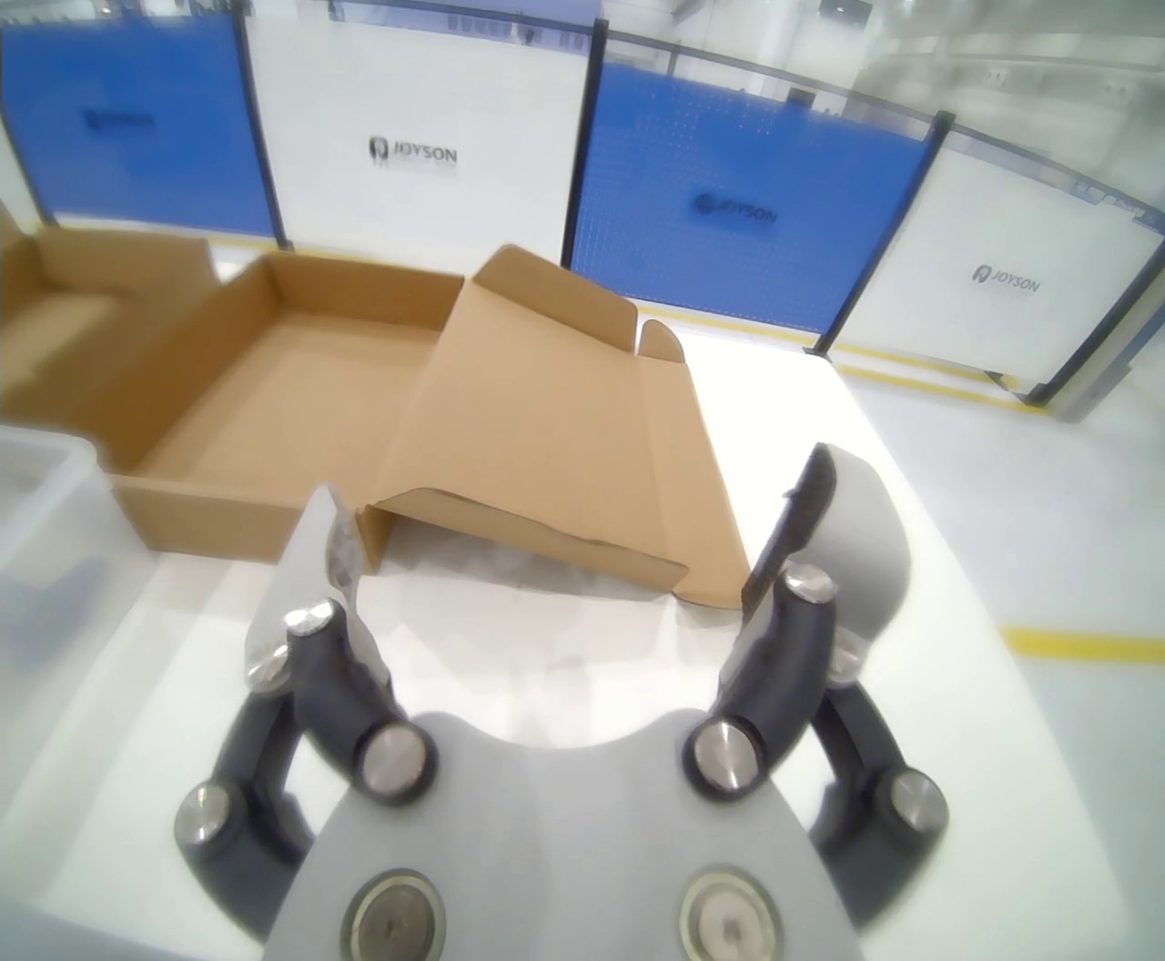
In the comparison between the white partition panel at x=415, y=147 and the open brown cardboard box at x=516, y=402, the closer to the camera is the open brown cardboard box.
